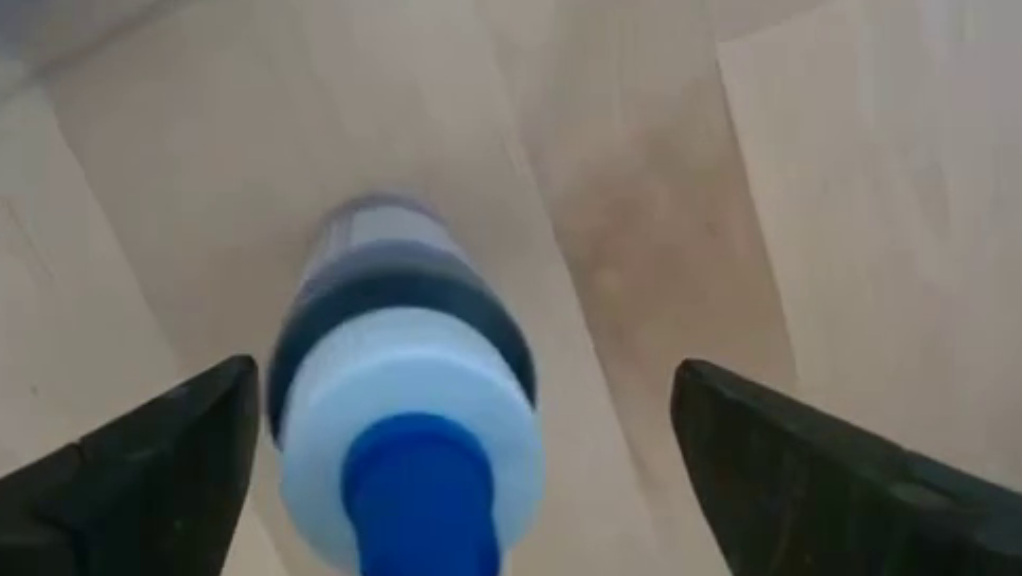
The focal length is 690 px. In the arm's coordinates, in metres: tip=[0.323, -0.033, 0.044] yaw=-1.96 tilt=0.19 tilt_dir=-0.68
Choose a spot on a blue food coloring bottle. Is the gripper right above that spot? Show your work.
Blue food coloring bottle: pixel (409, 435)
Where the gripper would land: (477, 406)
Gap right in the picture ≈ -0.012 m
Gap up in the picture ≈ 0.011 m, after correcting for the viewing angle (in raw pixels, the point is below the landing spot)
Picture right, in the arm's axes = (cos(yaw), sin(yaw)) = (cos(-1.96), sin(-1.96)) = (-0.379, -0.925)
Picture up, in the arm's axes = (-sin(yaw), cos(yaw)) = (0.925, -0.379)
Move = gap right · picture right + gap up · picture up = -0.012 · (-0.379, -0.925) + 0.011 · (0.925, -0.379) = (0.015, 0.007) m
Target = tip + move = (0.323, -0.033) + (0.015, 0.007) = (0.338, -0.026) m
Length of the move = √(0.015² + 0.007²) = 0.017 m
Lined up (within 0.02 m)? 0.017 < 0.02, so yes
